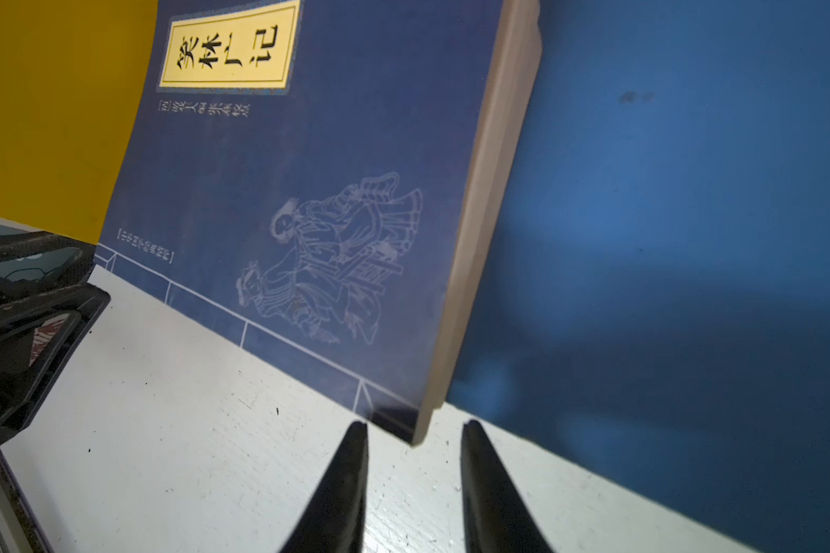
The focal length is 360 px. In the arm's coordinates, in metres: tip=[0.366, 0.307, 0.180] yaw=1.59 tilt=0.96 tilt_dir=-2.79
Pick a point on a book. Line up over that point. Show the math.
Book: at (317, 165)
Going straight down, the gripper lands at: (410, 438)
Gap right in the picture ≈ -0.023 m
Gap up in the picture ≈ 0.073 m
Picture right, in the arm's axes = (cos(yaw), sin(yaw)) = (cos(1.59), sin(1.59)) = (-0.019, 1.000)
Picture up, in the arm's axes = (-sin(yaw), cos(yaw)) = (-1.000, -0.019)
Move = gap right × picture right + gap up × picture up = -0.023 × (-0.019, 1.000) + 0.073 × (-1.000, -0.019) = (-0.073, -0.024) m
Goal = tip + move = (0.366, 0.307) + (-0.073, -0.024) = (0.293, 0.283) m
Distance to move = √((-0.073)² + (-0.024)²) = 0.077 m
Already lined up (within 0.02 m)? 0.077 ≥ 0.02, so no
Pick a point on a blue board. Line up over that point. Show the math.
Blue board: at (698, 334)
Going straight down, the gripper lands at: (410, 438)
Gap right in the picture ≈ 0.072 m
Gap up in the picture ≈ 0.023 m
Picture right, in the arm's axes = (cos(yaw), sin(yaw)) = (cos(1.59), sin(1.59)) = (-0.019, 1.000)
Picture up, in the arm's axes = (-sin(yaw), cos(yaw)) = (-1.000, -0.019)
Move = gap right × picture right + gap up × picture up = 0.072 × (-0.019, 1.000) + 0.023 × (-1.000, -0.019) = (-0.024, 0.072) m
Goal = tip + move = (0.366, 0.307) + (-0.024, 0.072) = (0.342, 0.379) m
Distance to move = √((-0.024)² + 0.072²) = 0.076 m
Already lined up (within 0.02 m)? 0.076 ≥ 0.02, so no
